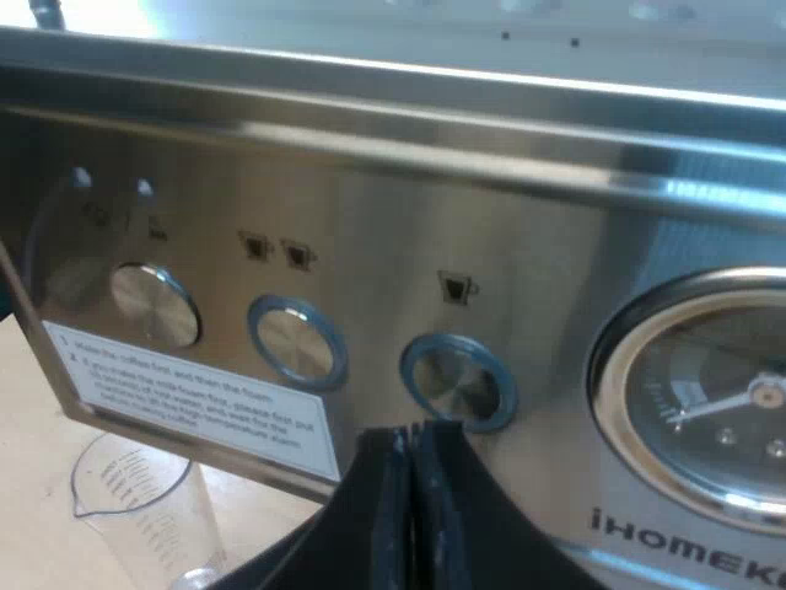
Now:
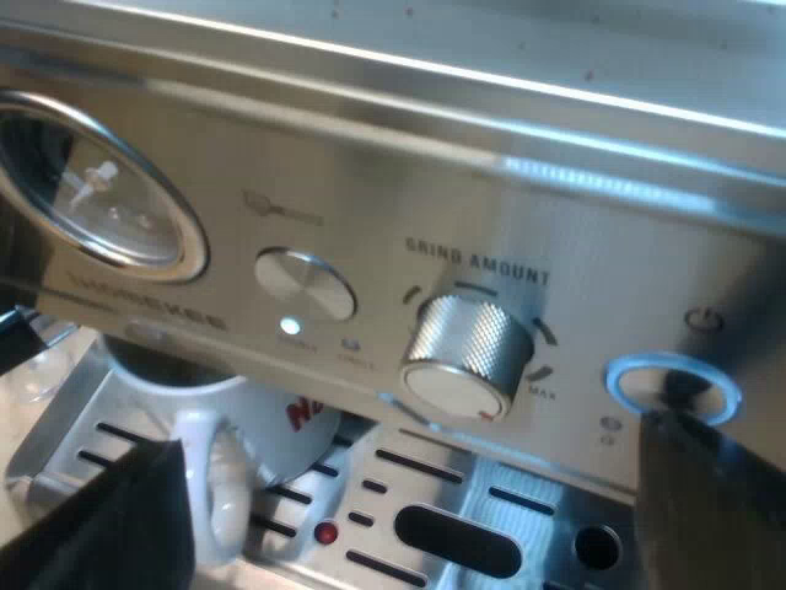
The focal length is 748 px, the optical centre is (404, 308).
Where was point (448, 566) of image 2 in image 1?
out of view
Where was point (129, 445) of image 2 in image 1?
out of view
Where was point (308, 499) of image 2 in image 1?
out of view
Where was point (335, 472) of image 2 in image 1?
out of view
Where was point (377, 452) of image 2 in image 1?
out of view
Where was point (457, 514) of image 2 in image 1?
out of view
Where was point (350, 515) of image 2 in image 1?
out of view
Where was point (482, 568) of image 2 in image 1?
out of view
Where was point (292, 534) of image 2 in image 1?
out of view
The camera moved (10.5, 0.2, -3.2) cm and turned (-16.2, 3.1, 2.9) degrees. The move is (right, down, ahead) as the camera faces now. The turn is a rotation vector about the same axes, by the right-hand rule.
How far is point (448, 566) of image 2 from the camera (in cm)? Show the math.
Match in image 1: out of view, so can't triangulate
Depth by eye ≈ 31.7 cm
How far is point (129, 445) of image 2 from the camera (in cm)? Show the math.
Match in image 1: out of view, so can't triangulate
Depth by eye ≈ 35.7 cm
